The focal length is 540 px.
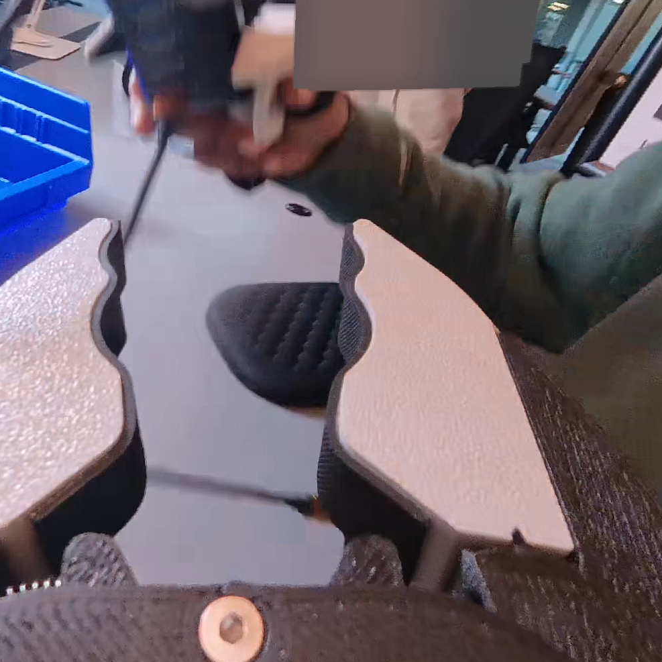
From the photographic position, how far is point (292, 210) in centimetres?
64.5

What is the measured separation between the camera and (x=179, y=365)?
1.196ft

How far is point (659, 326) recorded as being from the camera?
0.320m

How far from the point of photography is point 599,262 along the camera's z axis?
0.400 meters

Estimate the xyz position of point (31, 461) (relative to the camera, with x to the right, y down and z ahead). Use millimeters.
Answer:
(-39, 17, 66)

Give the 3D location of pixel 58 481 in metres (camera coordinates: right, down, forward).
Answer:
(-0.034, 0.018, 0.065)

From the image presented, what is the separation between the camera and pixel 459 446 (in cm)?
7.9

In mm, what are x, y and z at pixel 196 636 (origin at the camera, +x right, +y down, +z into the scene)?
(-13, 28, 52)

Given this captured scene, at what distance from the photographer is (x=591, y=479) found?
0.257 feet

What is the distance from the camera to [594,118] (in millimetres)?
960

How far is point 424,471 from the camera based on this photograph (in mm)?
75

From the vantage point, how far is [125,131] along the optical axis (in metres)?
0.736
